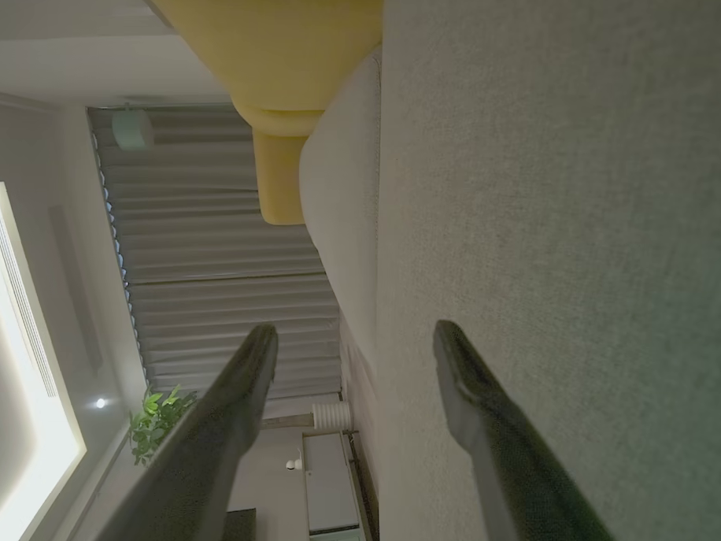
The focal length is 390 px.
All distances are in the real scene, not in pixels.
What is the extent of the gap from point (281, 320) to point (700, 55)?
395.6 cm

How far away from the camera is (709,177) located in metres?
0.090

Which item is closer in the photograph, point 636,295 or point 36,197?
point 636,295

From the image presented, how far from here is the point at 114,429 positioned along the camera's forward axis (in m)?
3.603

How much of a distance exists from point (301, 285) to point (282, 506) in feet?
6.507

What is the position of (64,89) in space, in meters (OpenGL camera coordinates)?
(-1.903, 1.169, -2.489)

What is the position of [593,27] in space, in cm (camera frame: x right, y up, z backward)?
(6.9, 7.1, -11.9)

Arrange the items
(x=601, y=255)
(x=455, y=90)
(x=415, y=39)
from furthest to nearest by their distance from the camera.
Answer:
(x=415, y=39), (x=455, y=90), (x=601, y=255)

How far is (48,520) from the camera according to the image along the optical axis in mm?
2463

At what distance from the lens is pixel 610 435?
11.7 centimetres

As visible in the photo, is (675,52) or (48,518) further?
(48,518)

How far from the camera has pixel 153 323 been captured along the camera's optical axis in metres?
3.743

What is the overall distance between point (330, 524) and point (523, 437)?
2695 mm

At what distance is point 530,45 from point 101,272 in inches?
163.23

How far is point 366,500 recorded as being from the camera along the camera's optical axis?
282.5 centimetres

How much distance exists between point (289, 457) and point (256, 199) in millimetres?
2352

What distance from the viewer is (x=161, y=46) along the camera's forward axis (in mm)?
1698

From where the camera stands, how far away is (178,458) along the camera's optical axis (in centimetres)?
6.4

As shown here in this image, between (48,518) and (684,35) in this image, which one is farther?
(48,518)

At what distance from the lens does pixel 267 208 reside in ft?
9.343

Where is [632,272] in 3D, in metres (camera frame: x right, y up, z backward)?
(0.076, -0.001, -0.110)

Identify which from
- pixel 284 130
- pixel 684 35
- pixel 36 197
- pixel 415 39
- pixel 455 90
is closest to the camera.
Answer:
pixel 684 35

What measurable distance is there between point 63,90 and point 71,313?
1759mm
